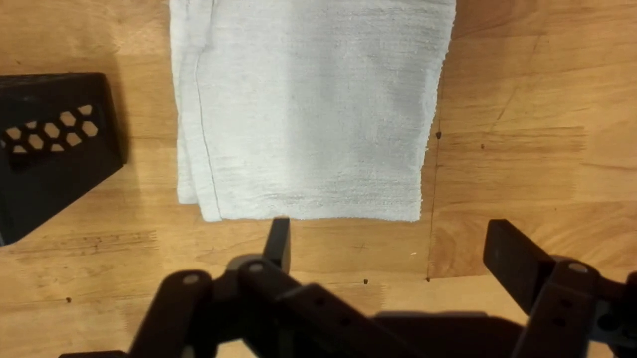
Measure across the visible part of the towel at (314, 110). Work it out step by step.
Actual span ~ 20.2 cm
Endpoints: (177, 110), (435, 110)
Span in the image = 435 - 177 = 258 px
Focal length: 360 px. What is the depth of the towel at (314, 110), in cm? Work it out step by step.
Distance from the camera = focal length * actual span / span in the image = 360 * 20.2 / 258 = 28.2 cm
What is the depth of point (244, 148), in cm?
29.1
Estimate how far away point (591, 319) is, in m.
0.085
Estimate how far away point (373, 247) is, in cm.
36.0
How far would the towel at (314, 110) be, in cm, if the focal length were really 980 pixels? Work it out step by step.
Distance from the camera = focal length * actual span / span in the image = 980 * 20.2 / 258 = 76.7 cm
